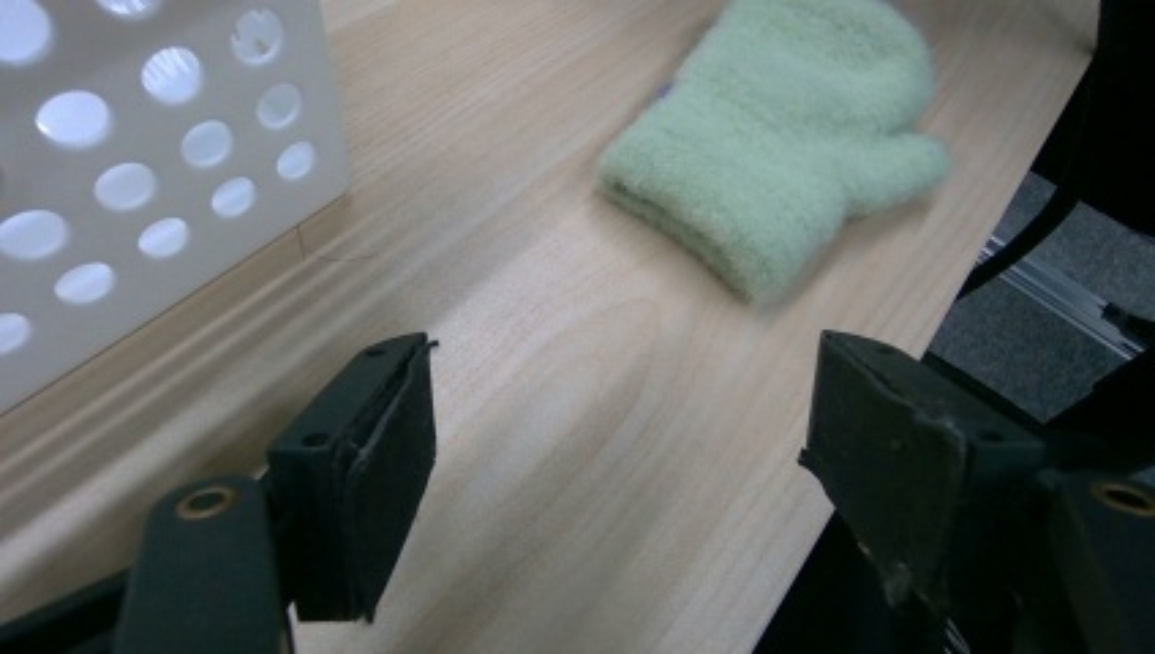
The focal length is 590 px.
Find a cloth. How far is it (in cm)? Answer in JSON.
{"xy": [772, 148], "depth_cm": 15.4}
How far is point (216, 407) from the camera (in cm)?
12.1
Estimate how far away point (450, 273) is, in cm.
14.5
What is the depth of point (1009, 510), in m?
0.06
